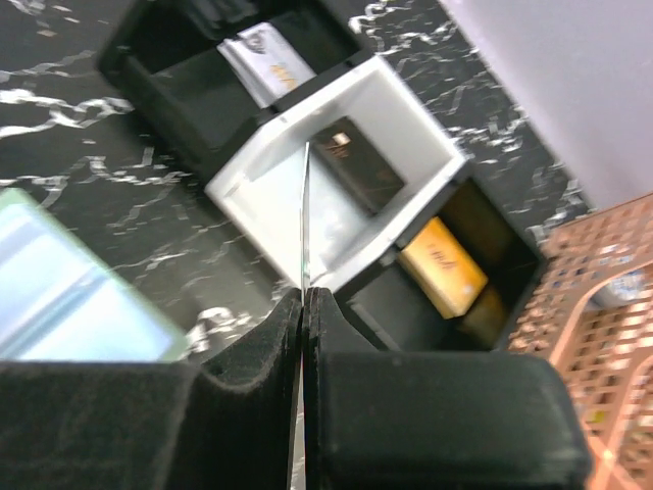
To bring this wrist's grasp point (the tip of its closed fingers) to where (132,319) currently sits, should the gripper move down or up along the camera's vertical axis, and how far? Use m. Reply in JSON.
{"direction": "down", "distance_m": 0.031}

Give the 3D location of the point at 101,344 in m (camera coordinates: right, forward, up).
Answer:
(-0.149, 0.262, -0.063)

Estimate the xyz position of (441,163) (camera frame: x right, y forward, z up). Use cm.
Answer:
(10.1, 35.5, 7.5)

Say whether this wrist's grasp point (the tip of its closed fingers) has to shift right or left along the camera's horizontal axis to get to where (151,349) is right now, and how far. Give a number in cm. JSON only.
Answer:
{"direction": "left", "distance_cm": 11.2}

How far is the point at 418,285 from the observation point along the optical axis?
0.376m

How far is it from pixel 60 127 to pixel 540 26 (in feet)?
1.817

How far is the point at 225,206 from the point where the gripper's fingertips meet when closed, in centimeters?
16.8

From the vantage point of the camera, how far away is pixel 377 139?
389 millimetres

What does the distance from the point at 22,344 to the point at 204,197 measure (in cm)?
15.5

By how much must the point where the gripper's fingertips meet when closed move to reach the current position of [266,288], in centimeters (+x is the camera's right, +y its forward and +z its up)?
(-4.0, 17.2, -1.5)

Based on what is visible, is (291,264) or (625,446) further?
(625,446)

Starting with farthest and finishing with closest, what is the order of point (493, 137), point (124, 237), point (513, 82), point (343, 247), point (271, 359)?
1. point (513, 82)
2. point (493, 137)
3. point (343, 247)
4. point (124, 237)
5. point (271, 359)

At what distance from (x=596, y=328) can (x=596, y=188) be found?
23.1 centimetres

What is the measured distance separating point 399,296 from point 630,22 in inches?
16.42

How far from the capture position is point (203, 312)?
11.67 inches

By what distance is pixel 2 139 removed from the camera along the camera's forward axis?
27.6 cm

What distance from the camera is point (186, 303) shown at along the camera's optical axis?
0.962 feet

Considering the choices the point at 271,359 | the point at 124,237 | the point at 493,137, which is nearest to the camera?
the point at 271,359

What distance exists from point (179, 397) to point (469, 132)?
51.3 centimetres

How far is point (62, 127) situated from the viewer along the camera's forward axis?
295 mm

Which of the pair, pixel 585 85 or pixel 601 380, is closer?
pixel 601 380

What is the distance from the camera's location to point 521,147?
1.712 ft

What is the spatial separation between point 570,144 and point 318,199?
407 mm

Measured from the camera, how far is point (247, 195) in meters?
0.290

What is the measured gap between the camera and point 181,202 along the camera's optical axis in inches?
12.38

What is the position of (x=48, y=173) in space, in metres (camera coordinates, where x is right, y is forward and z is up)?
(-0.198, 0.282, 0.054)

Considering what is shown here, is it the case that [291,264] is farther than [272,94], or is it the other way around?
[272,94]
